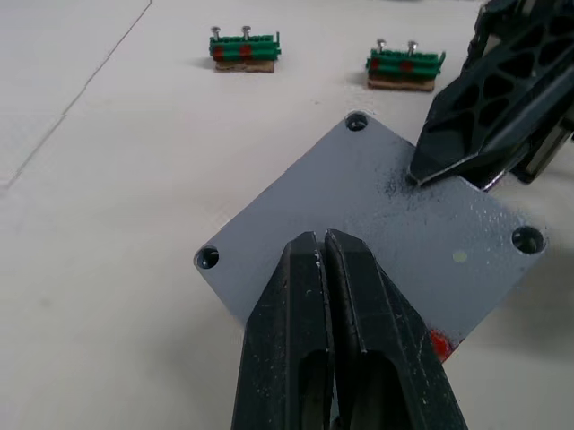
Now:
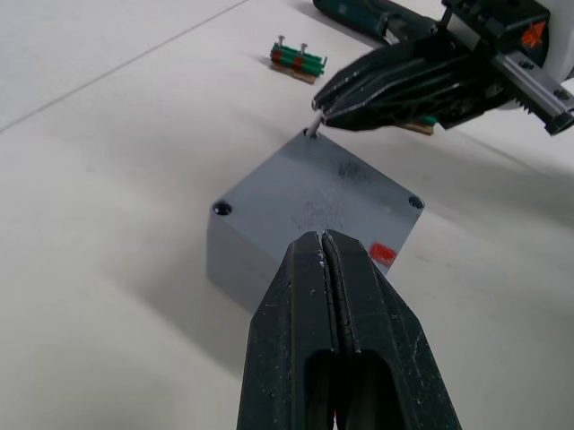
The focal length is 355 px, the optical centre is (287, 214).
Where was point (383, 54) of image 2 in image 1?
moved
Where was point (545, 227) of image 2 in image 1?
out of view
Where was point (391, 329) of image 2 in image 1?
on the gripper
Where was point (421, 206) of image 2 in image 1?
moved
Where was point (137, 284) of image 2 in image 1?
[165, 415]
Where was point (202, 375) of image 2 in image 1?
out of view
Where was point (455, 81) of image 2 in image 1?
moved
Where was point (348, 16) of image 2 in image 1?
out of view
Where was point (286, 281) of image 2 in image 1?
on the gripper
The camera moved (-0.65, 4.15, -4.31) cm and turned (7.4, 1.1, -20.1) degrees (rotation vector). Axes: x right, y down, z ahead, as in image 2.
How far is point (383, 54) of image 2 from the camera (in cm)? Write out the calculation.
Same point in image 1: it moved, so can't triangulate
Depth by eye ≈ 15.3 cm
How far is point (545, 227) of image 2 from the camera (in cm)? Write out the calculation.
Same point in image 1: out of view, so can't triangulate
Depth by eye ≈ 26.9 cm
